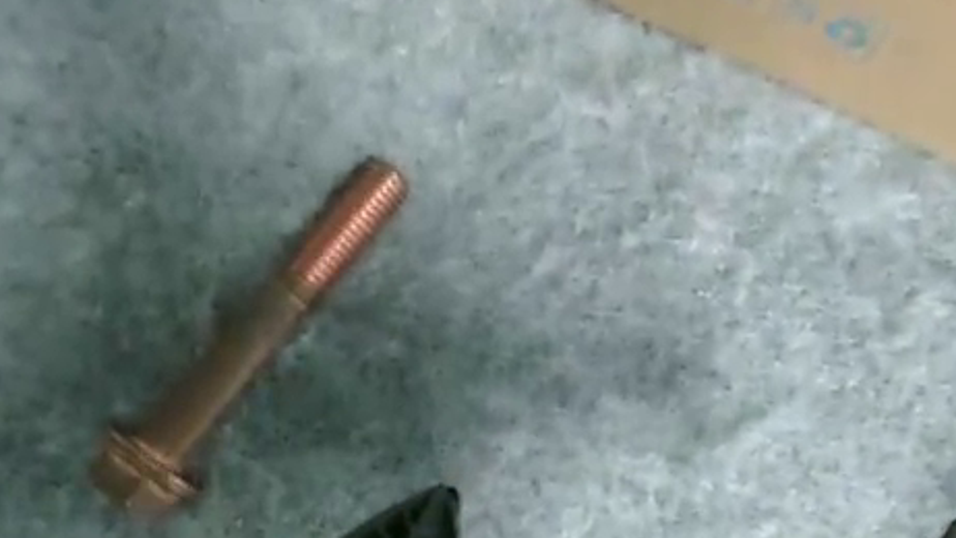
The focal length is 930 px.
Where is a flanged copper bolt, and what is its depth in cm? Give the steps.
Position in the image: (143, 468)
Endpoints: (116, 501), (407, 190)
Apparent span = √((407 − 116)² + (501 − 190)²) = 426 px
True span ≈ 7.3 cm
Distance = focal length × true span ÷ apparent span = 930 × 7.3 ÷ 426 = 15.9 cm
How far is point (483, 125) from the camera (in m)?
0.18
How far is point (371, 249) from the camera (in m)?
0.17
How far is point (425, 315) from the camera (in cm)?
17.0
